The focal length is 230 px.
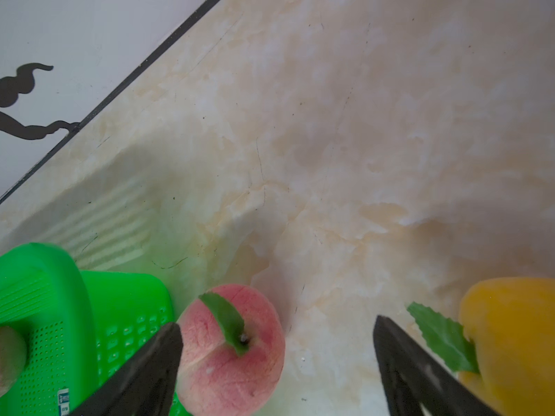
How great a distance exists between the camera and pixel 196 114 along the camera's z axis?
0.762 ft

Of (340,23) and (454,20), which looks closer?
(454,20)

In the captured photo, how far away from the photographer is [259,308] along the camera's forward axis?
0.488 feet

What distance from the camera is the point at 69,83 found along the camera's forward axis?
0.301 m

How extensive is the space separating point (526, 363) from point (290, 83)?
0.201 m

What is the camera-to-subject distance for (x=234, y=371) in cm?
12.6

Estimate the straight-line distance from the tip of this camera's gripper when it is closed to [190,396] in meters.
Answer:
0.074

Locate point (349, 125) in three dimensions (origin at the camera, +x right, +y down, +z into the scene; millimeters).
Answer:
(53, -58, 172)

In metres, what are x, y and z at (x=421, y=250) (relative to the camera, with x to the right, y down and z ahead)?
(0.091, 0.025, 0.149)

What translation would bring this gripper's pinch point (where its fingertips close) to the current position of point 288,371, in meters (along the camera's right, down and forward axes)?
(0.008, 0.066, 0.080)

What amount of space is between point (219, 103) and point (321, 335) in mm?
206

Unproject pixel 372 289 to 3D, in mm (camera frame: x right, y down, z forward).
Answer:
(64, 51, 158)

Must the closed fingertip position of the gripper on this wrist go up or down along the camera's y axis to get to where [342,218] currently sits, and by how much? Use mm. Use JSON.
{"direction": "up", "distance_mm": 41}

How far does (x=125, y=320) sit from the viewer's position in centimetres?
16.6

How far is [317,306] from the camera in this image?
0.564 ft

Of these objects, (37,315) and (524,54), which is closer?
(524,54)

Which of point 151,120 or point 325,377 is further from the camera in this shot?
point 151,120

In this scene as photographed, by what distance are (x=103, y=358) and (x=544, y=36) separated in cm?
31.7

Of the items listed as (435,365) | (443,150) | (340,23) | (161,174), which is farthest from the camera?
(161,174)

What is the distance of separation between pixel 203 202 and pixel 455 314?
20.3 centimetres

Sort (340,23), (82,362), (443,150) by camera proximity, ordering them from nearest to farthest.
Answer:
(82,362), (443,150), (340,23)

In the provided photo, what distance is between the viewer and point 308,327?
0.173 metres

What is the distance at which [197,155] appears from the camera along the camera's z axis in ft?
0.746

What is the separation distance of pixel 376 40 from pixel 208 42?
0.163 meters

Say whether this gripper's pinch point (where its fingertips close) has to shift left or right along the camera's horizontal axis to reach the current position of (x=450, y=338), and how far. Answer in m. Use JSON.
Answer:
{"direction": "right", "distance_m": 0.079}

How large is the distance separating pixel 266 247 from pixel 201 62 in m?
0.188

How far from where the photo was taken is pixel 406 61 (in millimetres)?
160
